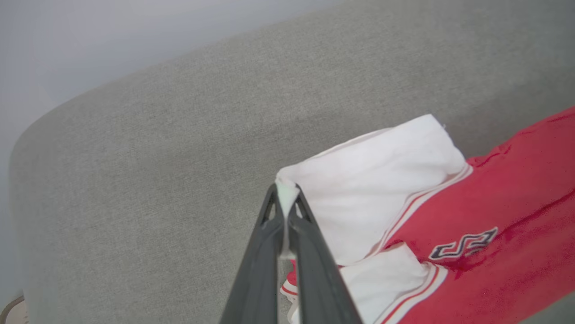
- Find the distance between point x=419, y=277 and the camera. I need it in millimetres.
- 213 millimetres.
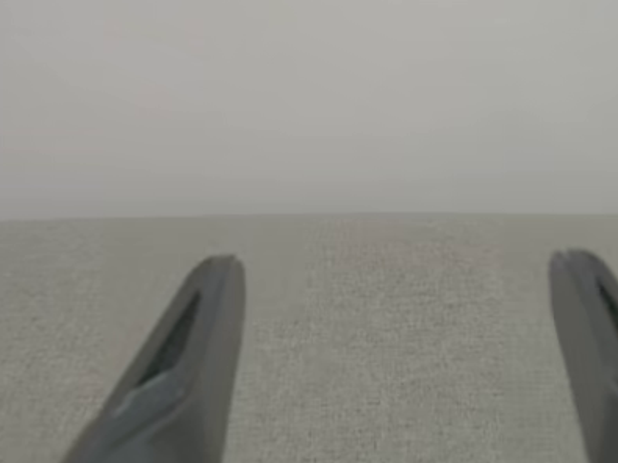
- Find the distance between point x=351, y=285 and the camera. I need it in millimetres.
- 402 millimetres.
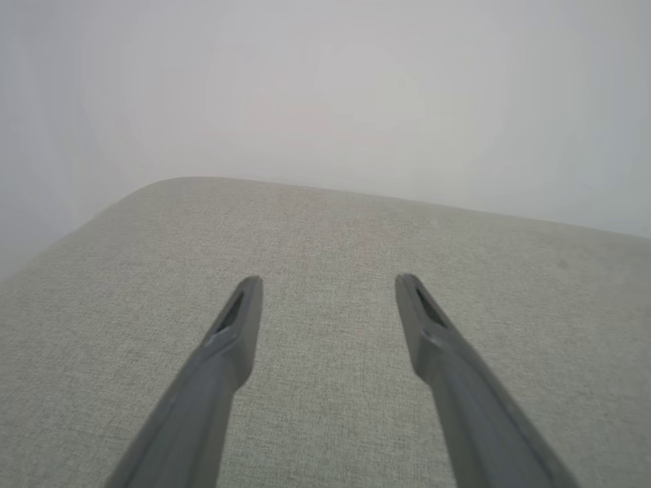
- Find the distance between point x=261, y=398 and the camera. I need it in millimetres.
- 213 millimetres.
